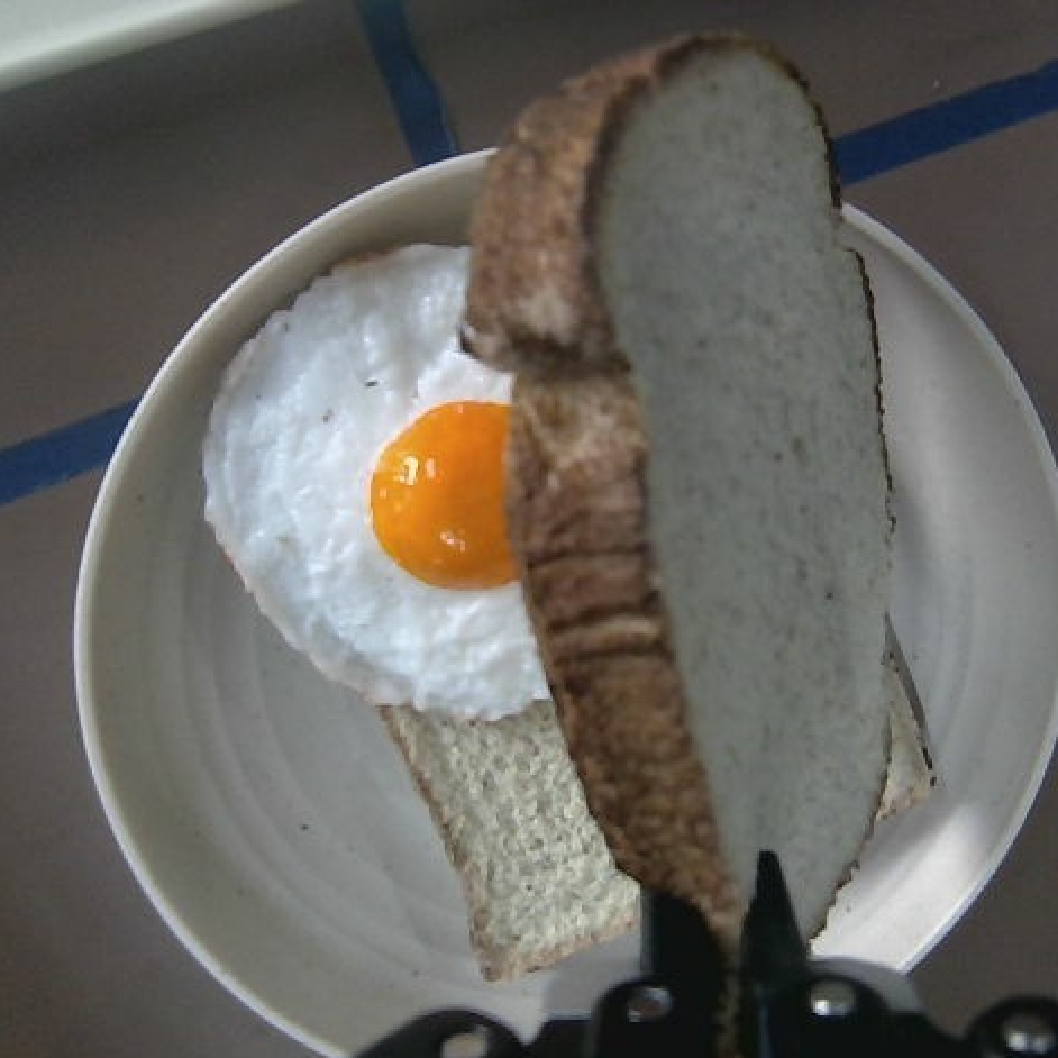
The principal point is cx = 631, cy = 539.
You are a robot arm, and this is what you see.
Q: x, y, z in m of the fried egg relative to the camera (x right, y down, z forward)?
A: -0.050, -0.017, 0.189
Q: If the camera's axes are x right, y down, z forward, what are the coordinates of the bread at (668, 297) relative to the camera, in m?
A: 0.004, -0.028, 0.122
